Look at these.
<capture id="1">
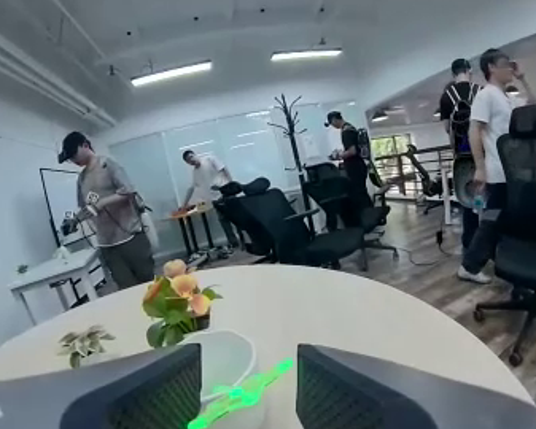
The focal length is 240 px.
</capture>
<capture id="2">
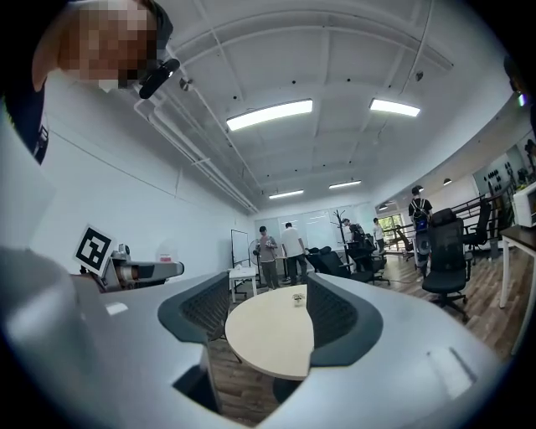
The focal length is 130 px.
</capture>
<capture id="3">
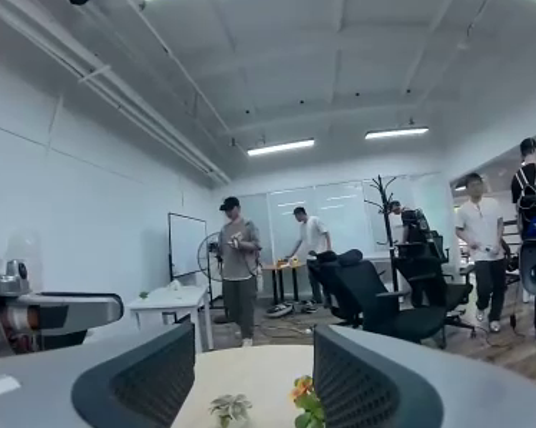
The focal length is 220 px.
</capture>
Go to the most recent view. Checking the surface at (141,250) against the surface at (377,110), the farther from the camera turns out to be the surface at (377,110).
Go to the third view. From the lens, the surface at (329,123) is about 4.45 metres away.
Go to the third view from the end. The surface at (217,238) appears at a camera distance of 4.49 metres.
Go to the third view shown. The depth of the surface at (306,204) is 4.80 metres.
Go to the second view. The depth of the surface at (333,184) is 4.02 metres.
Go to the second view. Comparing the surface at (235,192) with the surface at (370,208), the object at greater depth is the surface at (370,208).
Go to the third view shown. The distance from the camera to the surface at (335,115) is 3.94 metres.
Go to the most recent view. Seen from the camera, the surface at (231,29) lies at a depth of 2.21 metres.
